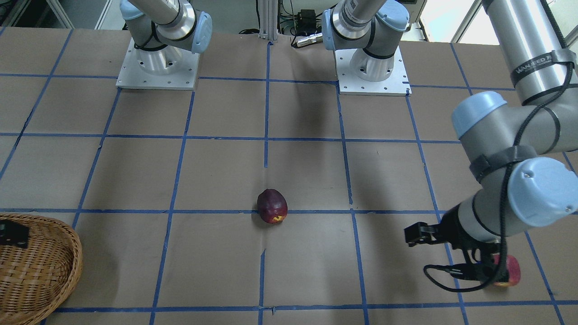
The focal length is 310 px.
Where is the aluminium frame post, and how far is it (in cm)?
(268, 8), 108.6 cm
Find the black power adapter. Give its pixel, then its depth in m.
(306, 21), 2.232 m
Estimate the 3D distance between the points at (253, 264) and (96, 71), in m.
0.860
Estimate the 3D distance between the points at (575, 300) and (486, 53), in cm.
88.5
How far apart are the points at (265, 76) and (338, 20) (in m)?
0.324
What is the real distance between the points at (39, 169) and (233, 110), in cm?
56.8
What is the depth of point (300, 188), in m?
0.893
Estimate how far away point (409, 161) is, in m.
0.954
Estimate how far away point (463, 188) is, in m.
0.913
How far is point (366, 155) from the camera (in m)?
0.954
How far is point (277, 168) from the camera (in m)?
0.920
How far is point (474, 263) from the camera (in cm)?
48.4
